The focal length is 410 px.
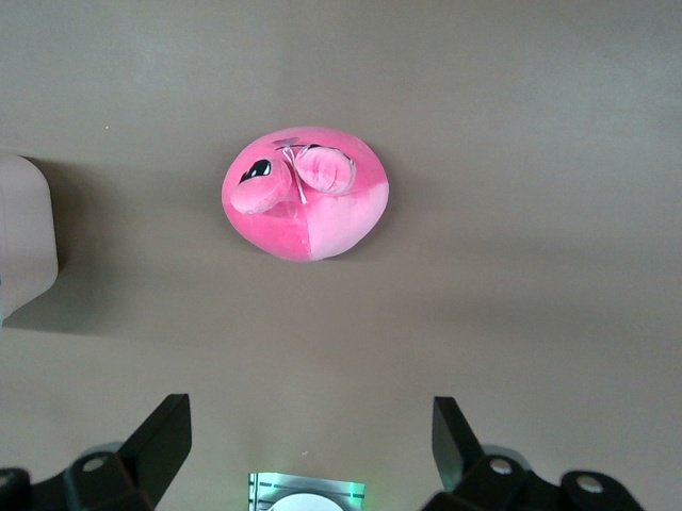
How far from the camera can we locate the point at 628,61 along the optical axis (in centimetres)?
48.4

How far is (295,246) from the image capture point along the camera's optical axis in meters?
0.436

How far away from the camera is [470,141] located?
518mm

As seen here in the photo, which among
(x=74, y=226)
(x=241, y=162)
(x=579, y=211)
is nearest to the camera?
(x=241, y=162)

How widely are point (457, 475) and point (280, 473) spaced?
0.654 metres

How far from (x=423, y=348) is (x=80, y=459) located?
535 millimetres

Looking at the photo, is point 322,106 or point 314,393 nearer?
point 322,106

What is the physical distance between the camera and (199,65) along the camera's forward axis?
506 millimetres

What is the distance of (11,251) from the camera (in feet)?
1.544

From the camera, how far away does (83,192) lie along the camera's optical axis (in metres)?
0.559

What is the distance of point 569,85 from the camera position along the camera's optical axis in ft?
1.622

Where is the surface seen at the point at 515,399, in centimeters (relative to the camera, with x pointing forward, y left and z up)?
(62.3, -26.1, -21.7)

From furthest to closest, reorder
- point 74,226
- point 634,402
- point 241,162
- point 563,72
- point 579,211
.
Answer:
1. point 634,402
2. point 74,226
3. point 579,211
4. point 563,72
5. point 241,162

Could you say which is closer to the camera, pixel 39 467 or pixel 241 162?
pixel 241 162

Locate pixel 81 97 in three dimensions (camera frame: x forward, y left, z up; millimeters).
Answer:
(523, 336, 205)

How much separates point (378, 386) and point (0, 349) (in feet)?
1.940

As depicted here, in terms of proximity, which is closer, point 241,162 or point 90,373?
point 241,162

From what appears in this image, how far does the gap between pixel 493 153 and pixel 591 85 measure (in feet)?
0.446

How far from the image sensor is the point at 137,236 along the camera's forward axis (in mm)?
575

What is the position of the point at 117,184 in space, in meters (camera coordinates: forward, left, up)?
(0.554, 0.306, 0.098)

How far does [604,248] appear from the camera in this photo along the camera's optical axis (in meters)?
0.550

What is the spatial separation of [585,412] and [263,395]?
1.622ft

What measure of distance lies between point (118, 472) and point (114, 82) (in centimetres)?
54.6
